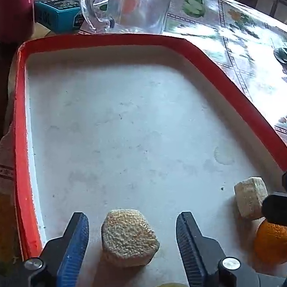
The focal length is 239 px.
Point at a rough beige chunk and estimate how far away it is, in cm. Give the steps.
Location: (129, 238)
Opposite edges: (101, 239), (155, 236)
Size in the image = sqrt((155 - 101)^2 + (239 - 236)^2) = 54 px
True size ≈ 2.6 cm
Depth = focal length * true size / size in the image = 239 * 2.6 / 54 = 11.5 cm
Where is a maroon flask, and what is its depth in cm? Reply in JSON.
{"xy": [13, 3], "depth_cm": 28.4}
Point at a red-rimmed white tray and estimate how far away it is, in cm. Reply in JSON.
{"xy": [19, 119], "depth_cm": 15.2}
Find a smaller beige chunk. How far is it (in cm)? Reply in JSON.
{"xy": [250, 196], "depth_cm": 15.0}
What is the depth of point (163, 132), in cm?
20.1
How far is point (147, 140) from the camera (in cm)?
19.3
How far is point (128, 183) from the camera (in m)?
0.165
